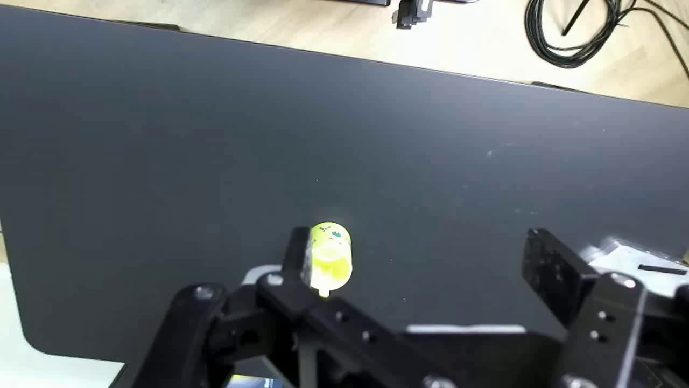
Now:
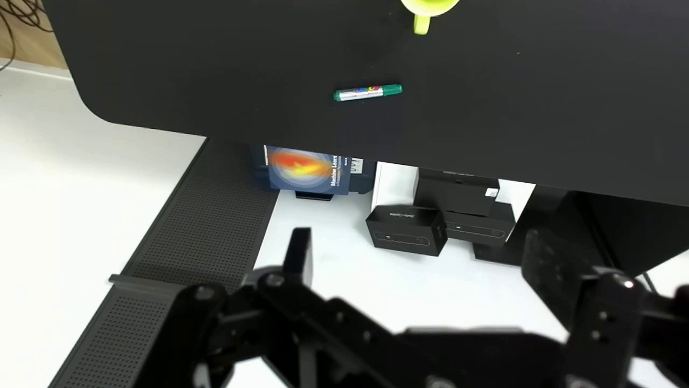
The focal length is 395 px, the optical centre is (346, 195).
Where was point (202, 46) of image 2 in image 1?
[146, 293]
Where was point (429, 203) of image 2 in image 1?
out of view
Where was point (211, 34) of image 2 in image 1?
[155, 285]
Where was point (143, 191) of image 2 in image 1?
out of view
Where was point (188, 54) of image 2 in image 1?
[133, 300]
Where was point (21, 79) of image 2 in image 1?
out of view
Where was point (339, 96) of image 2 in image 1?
hidden
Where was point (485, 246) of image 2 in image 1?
out of view
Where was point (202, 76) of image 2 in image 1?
[144, 316]
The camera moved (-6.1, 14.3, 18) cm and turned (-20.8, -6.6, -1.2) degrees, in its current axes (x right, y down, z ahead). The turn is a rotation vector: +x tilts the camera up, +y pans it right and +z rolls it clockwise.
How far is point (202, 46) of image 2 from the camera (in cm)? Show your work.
Same point in image 1: (146, 293)
Lens distortion: small
Corrected for the turn = (146, 293) rotated by (20.8, 6.6, 1.2) degrees = (203, 143)
Shift in y = 143 - 46 = 97 px
Pixels from centre = 143 - 195 = -52 px
Depth = (focal length * move down - pixels from centre * move ahead) / shift = (395 * 14.3 - (-52) * 18) / 97 = (5648.5 - (-936)) / 97 = 6584.5 / 97 = 67.9 cm
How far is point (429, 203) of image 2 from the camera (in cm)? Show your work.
Same point in image 1: out of view, so can't triangulate
Depth: about 104.8 cm
